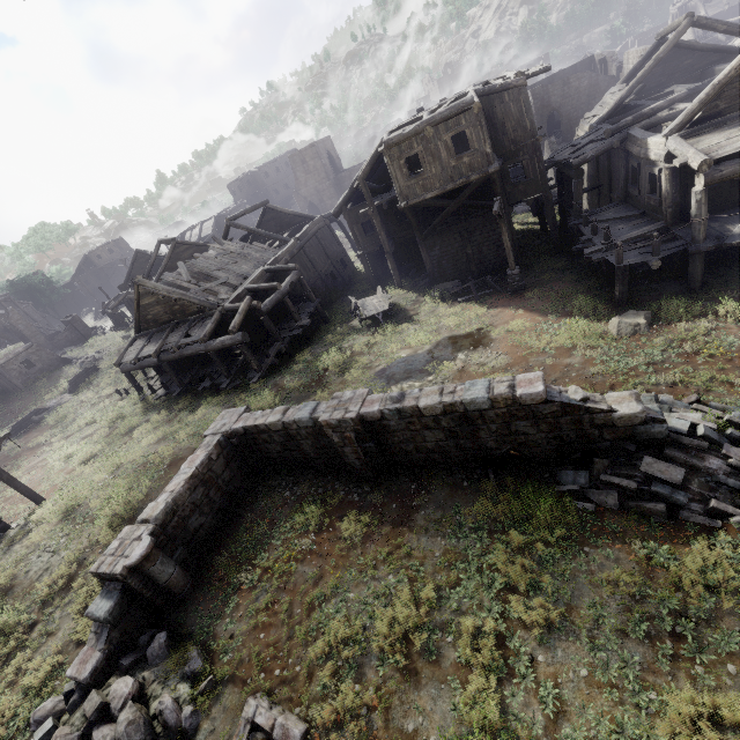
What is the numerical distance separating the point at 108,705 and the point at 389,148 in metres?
21.7

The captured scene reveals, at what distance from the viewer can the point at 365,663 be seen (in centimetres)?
723

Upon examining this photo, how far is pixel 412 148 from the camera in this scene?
18.1 m

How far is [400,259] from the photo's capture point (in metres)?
31.1

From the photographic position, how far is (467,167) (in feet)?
59.1

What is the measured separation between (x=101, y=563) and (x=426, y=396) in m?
9.39

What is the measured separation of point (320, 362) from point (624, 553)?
14.2 m

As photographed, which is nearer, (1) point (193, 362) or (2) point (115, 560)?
(2) point (115, 560)

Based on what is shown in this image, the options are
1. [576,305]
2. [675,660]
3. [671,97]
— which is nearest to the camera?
[675,660]

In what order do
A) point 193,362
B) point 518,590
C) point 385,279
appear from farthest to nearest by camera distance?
point 385,279 > point 193,362 > point 518,590

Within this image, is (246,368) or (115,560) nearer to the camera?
(115,560)

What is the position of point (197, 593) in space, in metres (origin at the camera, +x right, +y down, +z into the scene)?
(-4.67, 6.04, 9.99)

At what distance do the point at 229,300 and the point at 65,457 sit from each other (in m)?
12.6

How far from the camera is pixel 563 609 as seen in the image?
6.79m

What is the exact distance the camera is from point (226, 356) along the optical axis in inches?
922

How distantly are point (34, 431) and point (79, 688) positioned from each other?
78.0 feet

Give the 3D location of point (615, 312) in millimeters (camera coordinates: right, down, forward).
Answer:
(9670, -2253, 14562)

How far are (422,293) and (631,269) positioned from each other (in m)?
10.7

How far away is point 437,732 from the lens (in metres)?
6.04

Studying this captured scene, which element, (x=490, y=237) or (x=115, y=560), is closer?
(x=115, y=560)

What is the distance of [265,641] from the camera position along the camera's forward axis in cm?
825

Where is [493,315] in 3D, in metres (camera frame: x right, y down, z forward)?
(5.98, -2.67, 17.97)

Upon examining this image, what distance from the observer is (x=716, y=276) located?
14.1 metres
